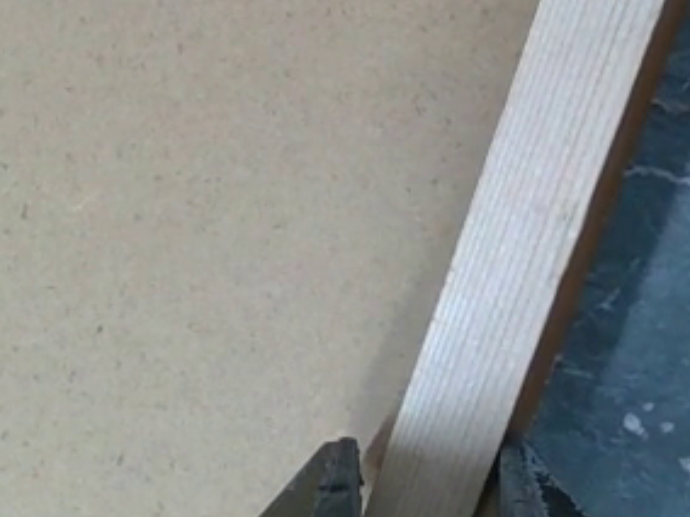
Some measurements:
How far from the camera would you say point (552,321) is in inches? 5.8 inches
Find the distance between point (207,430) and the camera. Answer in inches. 6.9 inches
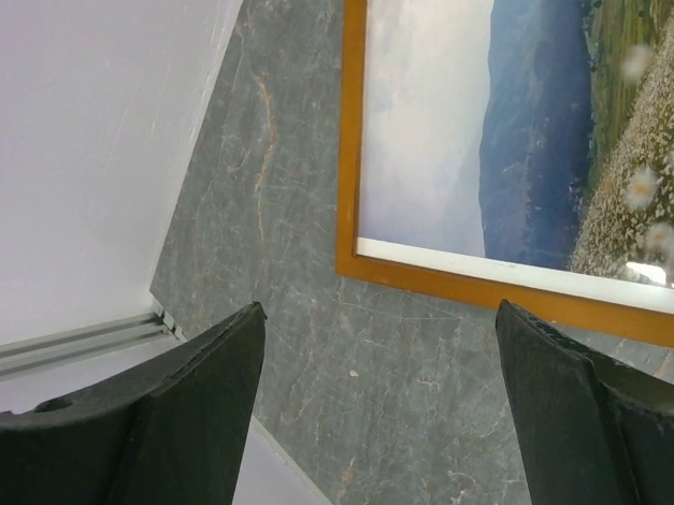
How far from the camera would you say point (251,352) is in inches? 5.3 inches
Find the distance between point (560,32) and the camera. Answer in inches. 12.2 inches
